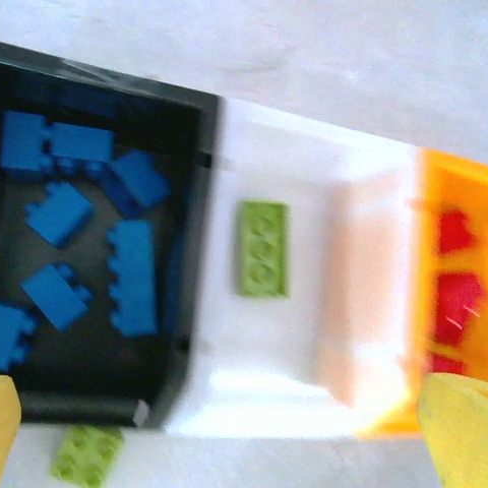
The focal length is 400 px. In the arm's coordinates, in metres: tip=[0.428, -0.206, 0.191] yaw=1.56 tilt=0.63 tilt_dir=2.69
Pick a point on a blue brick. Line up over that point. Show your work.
Blue brick: pixel (60, 300)
Going straight down, the gripper lands at: (142, 334)
Error right in the image ≈ -0.043 m
Error up in the image ≈ 0.020 m
Image right, in the arm's axes = (cos(yaw), sin(yaw)) = (cos(1.56), sin(1.56)) = (0.011, 1.000)
Image up, in the arm's axes = (-sin(yaw), cos(yaw)) = (-1.000, 0.011)
Move = error right · image right + error up · image up = -0.043 · (0.011, 1.000) + 0.020 · (-1.000, 0.011) = (-0.020, -0.043) m
New position = tip + move = (0.428, -0.206) + (-0.020, -0.043) = (0.408, -0.249) m
Distance to move = √((-0.020)² + (-0.043)²) = 0.047 m
Lined up before moving (within 0.02 m)? 0.047 ≥ 0.02, so no
